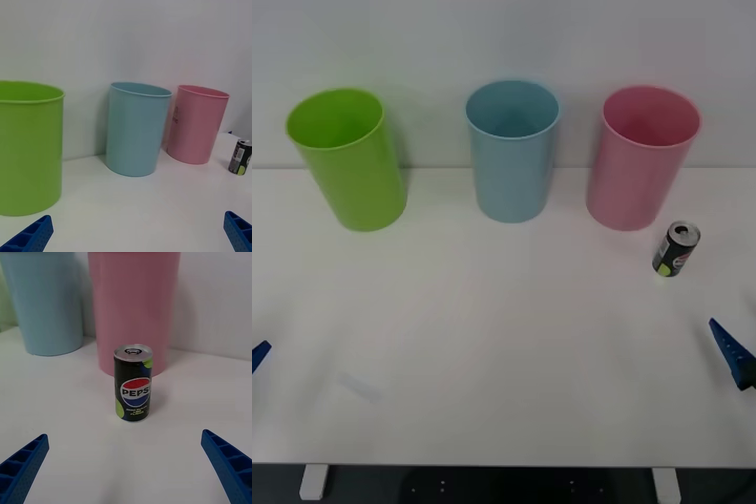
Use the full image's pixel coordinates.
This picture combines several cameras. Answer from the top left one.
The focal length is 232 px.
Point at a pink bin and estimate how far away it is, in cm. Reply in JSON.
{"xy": [195, 123], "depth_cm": 65.1}
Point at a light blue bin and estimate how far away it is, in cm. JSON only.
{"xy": [137, 128], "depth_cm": 52.6}
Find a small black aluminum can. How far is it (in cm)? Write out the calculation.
Location: (241, 157)
Edges: (234, 173), (247, 140)
Size in pixels = sqrt((247 - 234)^2 + (173 - 140)^2) = 35 px
True size: about 10.4 cm
Depth = focal length * true size / size in pixels = 232 * 10.4 / 35 = 68.9 cm
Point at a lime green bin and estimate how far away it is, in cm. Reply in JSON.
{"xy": [26, 146], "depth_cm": 37.1}
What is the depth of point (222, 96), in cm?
65.4
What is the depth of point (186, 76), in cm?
74.8
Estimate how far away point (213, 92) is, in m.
0.754
